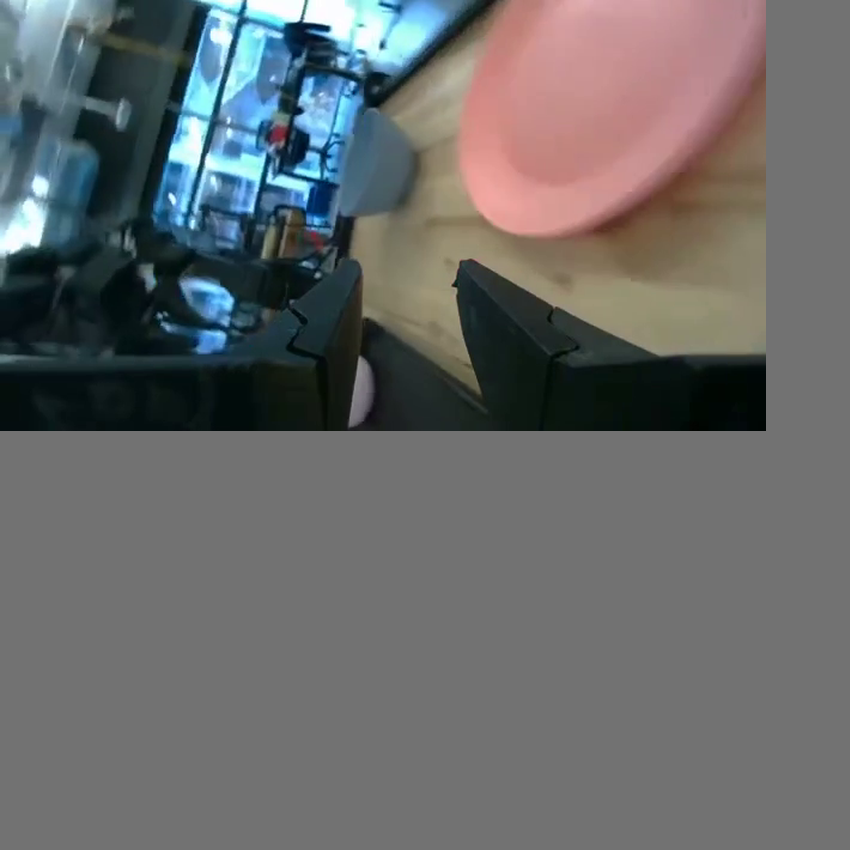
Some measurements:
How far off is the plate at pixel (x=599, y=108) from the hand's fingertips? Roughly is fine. 22 cm
